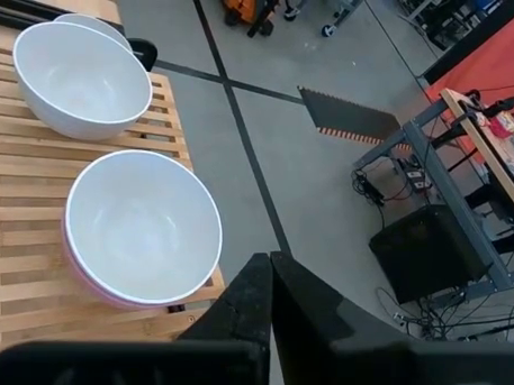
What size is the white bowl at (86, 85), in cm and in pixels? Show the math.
True size ≈ 15.0 cm
Edges: (28, 29), (127, 127)
Size in the image = √((127 - 28)² + (127 - 29)²) = 139 px
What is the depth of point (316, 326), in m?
0.06
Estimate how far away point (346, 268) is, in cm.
219.3
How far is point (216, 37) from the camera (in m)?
2.72
